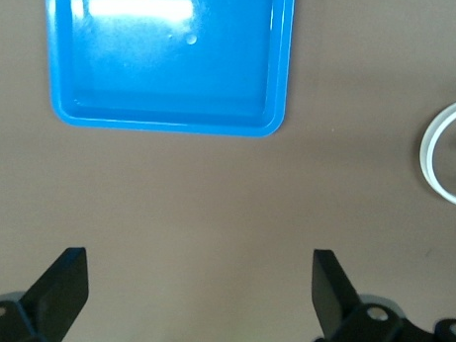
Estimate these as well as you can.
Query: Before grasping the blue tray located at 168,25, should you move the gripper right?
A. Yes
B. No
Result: B
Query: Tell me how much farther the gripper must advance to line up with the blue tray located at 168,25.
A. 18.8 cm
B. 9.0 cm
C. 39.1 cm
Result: C
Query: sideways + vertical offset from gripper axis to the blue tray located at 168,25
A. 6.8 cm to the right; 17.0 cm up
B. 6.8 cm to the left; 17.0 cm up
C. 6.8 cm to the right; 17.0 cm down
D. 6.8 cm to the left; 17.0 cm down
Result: B
